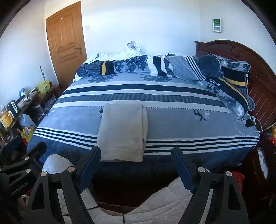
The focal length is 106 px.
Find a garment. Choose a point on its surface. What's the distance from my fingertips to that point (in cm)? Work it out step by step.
Where the fingertips would meet: pixel (137, 147), depth ≈ 12.9 cm
Garment: pixel (122, 132), depth ≈ 48.0 cm
Ahead = object depth - fingertip depth = 48.0 - 12.9 = 35.1 cm
Right of the fingertips ≈ -6.4 cm
Down from the fingertips ≈ 2.8 cm
Straight-line distance = √(ahead² + right² + down²) = √(35.1² + (-6.4)² + 2.8²) = 35.8 cm
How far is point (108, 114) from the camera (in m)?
0.541
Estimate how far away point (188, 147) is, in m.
0.448
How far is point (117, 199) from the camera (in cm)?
33.7
